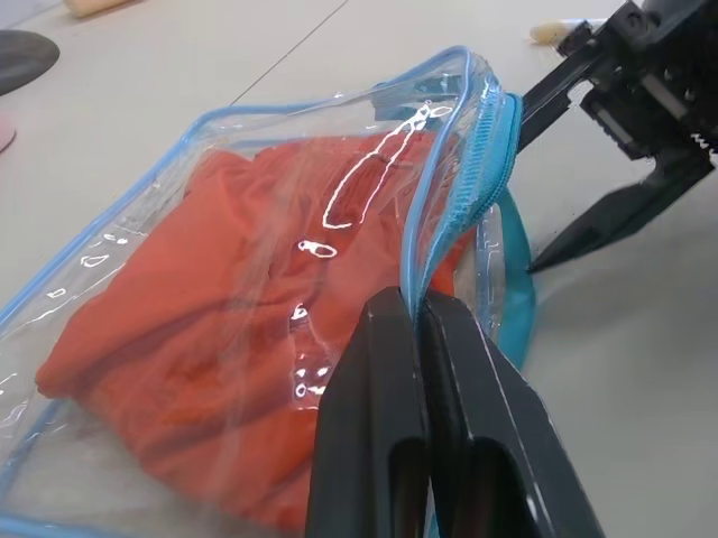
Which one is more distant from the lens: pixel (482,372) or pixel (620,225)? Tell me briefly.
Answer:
Of pixel (482,372) and pixel (620,225), the one farther from the camera is pixel (620,225).
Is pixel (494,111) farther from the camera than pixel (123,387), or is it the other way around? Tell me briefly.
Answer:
Of pixel (494,111) and pixel (123,387), the one sitting further away is pixel (123,387).
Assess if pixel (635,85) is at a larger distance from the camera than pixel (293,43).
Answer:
no
